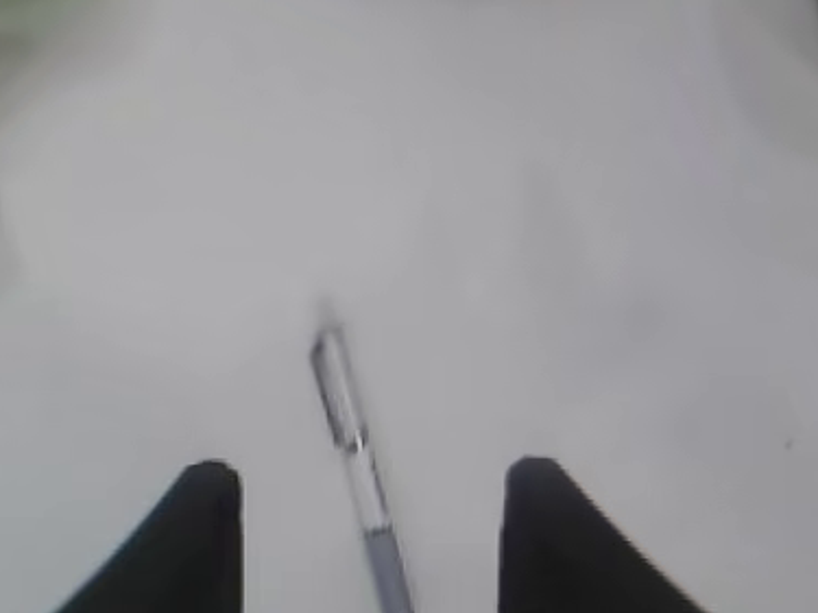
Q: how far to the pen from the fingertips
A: 0.310 meters
